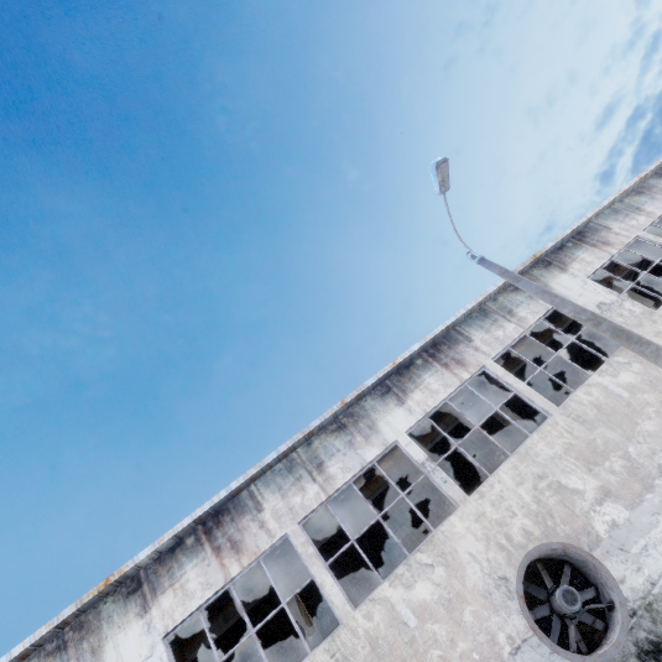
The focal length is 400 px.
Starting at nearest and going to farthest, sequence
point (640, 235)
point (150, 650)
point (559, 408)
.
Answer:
point (150, 650) → point (559, 408) → point (640, 235)

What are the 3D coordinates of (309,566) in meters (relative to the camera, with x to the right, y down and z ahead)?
(-0.51, 6.19, 10.61)

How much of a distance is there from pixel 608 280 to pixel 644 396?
9111 mm

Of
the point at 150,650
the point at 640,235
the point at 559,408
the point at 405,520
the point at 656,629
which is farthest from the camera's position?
the point at 405,520

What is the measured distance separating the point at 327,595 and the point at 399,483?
11930mm

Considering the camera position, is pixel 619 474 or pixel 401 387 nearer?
pixel 619 474

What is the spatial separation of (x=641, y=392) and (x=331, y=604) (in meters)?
10.9

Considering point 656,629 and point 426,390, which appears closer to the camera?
point 656,629

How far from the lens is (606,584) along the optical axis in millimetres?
8657

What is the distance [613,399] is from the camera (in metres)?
11.7

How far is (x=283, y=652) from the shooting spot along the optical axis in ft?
80.3

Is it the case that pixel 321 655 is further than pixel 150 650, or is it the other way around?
pixel 150 650

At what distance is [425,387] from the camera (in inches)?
526

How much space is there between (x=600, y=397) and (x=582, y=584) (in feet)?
43.1

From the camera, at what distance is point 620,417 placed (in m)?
11.3

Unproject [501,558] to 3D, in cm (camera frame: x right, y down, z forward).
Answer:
(430, 569, 976)

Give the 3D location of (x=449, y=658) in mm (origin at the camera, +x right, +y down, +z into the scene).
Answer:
(2667, 7278, 8786)

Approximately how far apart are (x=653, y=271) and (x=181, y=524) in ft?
116

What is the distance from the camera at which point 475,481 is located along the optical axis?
25521mm

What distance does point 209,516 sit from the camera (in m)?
12.0

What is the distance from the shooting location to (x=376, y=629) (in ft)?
30.9

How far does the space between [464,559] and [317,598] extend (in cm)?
1683

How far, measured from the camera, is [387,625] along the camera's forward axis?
9.42 metres
